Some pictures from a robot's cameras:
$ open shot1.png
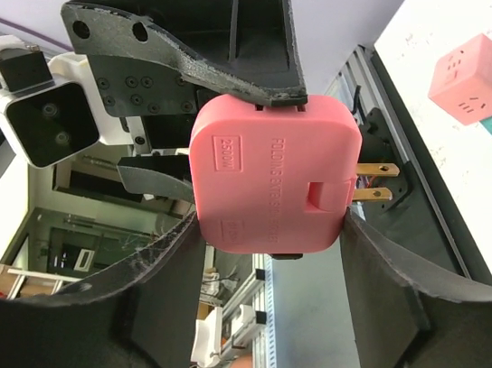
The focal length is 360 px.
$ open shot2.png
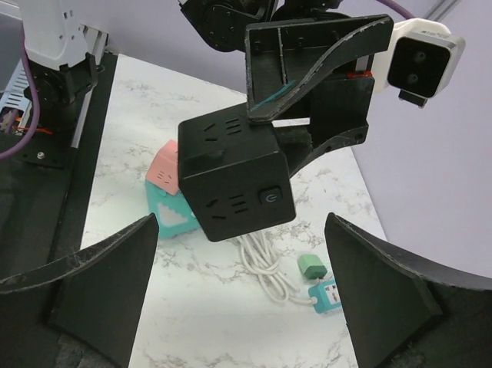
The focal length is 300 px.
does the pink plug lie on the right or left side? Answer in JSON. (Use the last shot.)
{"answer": "left"}

